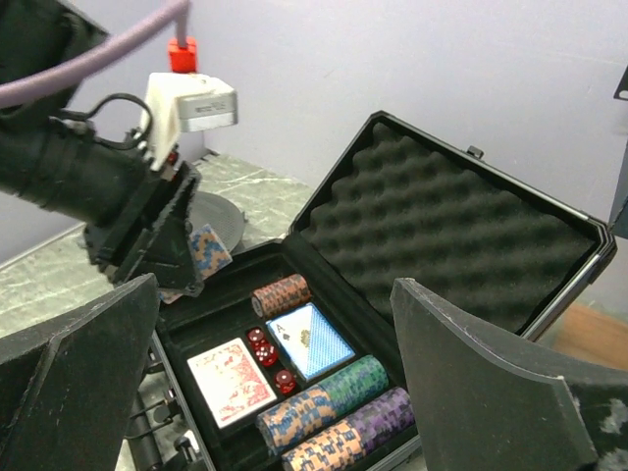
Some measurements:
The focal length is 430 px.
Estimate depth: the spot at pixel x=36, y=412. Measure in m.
The spot at pixel x=36, y=412 sits about 0.077m away.
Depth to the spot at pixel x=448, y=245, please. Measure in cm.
47.8cm or so.
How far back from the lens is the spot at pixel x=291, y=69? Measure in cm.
70.7cm from the camera.
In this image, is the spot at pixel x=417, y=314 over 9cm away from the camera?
yes
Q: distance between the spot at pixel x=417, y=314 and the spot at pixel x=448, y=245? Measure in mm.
roughly 376mm
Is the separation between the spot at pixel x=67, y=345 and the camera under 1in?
no
